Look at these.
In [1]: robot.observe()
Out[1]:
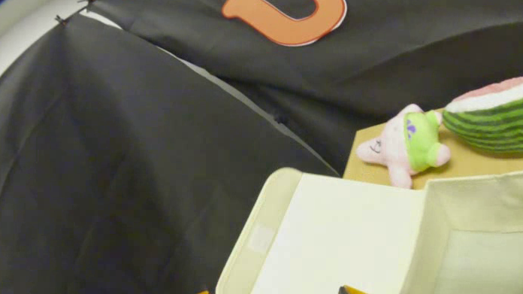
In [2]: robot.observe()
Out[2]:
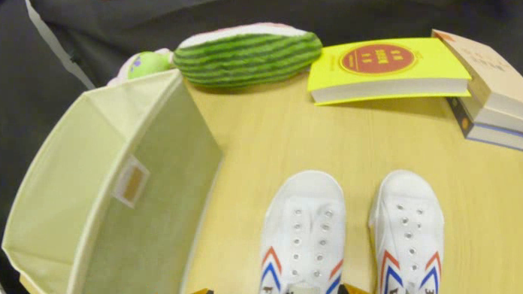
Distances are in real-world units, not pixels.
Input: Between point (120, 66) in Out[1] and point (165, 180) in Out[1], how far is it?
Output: 55.0 cm
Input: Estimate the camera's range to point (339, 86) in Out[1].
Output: 70.2 cm
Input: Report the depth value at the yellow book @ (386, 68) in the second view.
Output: 35.0 cm
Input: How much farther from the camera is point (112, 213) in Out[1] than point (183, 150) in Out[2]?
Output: 41.3 cm
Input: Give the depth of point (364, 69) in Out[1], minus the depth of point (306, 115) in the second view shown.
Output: 21.0 cm
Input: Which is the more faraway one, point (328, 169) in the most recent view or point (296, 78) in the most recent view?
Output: point (296, 78) in the most recent view
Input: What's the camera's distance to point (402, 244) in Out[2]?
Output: 19.0 cm
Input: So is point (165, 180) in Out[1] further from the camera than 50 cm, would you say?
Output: yes
